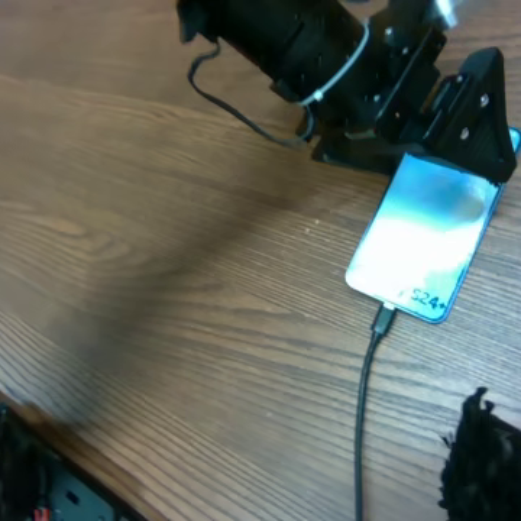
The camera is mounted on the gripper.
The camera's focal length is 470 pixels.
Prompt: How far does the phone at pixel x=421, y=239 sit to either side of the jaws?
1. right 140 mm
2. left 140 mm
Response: 1

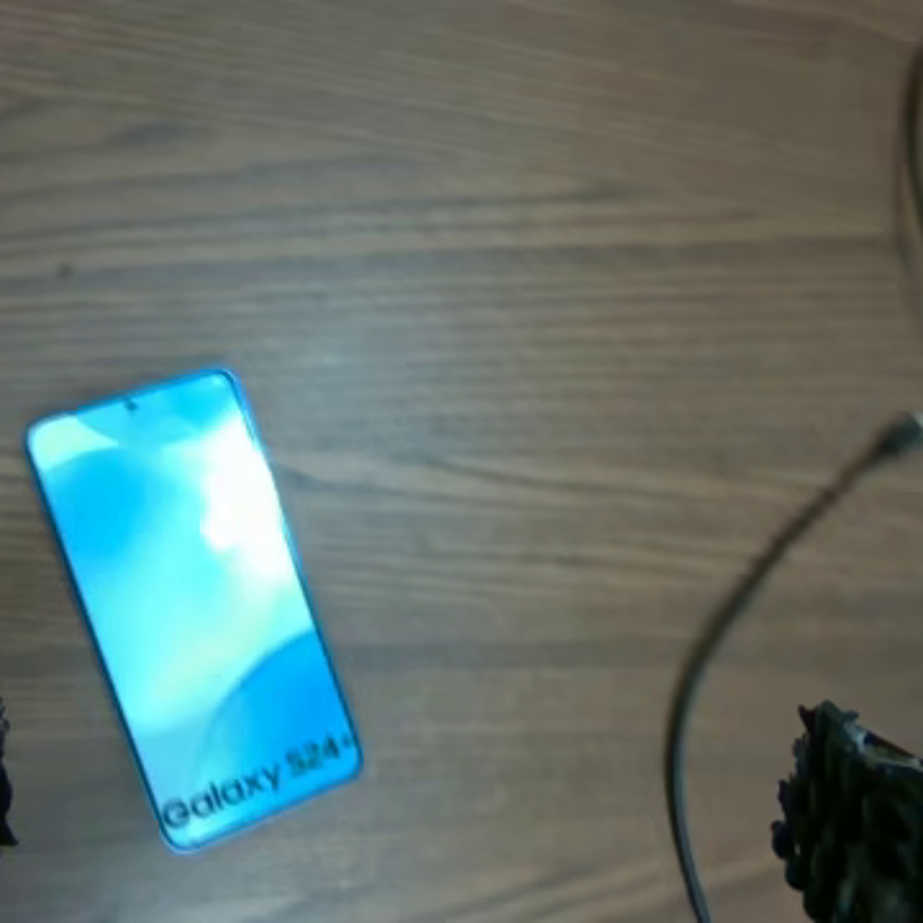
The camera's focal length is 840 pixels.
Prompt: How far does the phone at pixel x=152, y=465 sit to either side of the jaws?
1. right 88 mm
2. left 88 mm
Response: 2

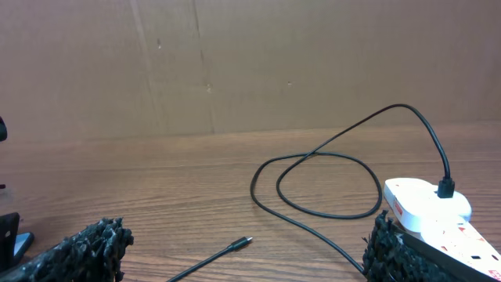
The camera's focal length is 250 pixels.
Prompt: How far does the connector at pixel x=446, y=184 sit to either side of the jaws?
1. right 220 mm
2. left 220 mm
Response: 1

